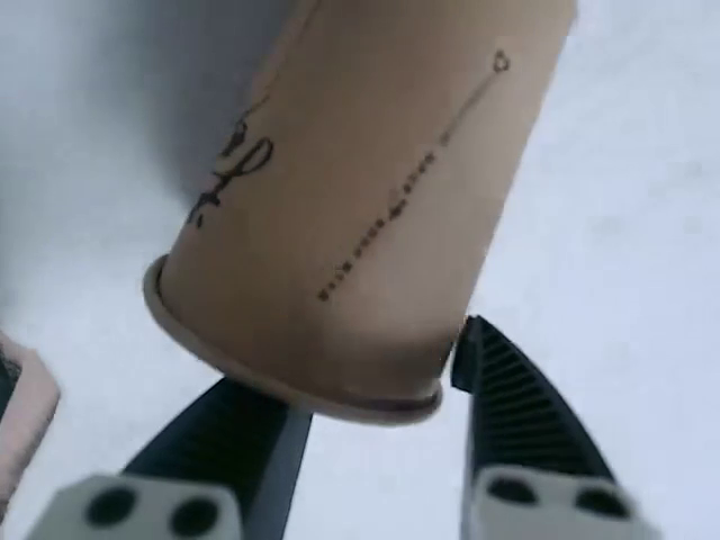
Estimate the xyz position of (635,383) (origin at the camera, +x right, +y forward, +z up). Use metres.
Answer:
(0.116, 0.223, -0.049)

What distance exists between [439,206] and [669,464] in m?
0.230

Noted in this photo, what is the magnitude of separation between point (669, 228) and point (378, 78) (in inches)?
5.79

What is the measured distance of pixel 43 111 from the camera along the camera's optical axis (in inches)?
5.23

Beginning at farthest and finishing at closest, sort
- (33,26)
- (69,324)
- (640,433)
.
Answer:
(640,433), (69,324), (33,26)

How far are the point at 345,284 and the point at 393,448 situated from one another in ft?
0.458

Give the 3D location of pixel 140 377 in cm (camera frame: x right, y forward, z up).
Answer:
(-7.8, 17.2, -3.6)

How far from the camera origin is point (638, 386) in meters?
0.225

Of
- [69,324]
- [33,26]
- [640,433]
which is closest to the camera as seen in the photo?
[33,26]

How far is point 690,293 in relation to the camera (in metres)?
0.208

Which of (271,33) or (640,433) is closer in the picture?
(271,33)

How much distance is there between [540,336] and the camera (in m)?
0.202

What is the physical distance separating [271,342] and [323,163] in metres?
0.035

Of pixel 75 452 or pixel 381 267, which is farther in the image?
pixel 75 452

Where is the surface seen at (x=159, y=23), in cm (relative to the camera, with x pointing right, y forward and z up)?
(-5.5, 13.3, 6.5)

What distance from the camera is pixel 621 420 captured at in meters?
0.233

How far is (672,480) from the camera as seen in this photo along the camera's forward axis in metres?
0.259

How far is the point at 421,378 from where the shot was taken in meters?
0.109

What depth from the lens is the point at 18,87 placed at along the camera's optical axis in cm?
12.9

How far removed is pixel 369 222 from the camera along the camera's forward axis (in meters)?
0.098

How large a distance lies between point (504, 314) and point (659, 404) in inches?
3.94

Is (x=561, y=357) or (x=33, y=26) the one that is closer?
(x=33, y=26)

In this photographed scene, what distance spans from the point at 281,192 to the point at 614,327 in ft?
0.542
